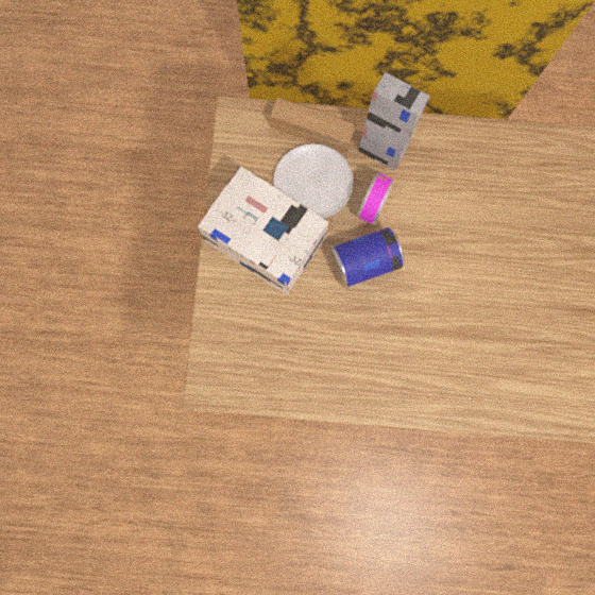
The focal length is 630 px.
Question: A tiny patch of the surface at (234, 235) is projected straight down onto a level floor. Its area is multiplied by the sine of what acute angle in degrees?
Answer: 90 degrees

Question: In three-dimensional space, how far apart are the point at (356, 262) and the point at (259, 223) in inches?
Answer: 7 inches

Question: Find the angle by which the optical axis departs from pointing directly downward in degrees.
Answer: 10 degrees

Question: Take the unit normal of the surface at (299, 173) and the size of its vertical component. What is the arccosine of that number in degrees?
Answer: 0 degrees

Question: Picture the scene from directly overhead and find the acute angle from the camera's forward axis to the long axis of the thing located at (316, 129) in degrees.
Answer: 74 degrees

